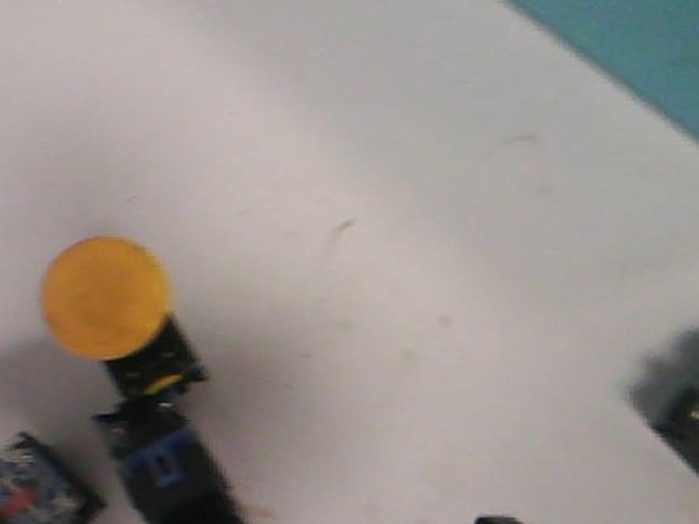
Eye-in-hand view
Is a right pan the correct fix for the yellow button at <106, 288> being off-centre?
No.

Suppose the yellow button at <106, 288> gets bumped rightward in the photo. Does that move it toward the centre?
Yes.

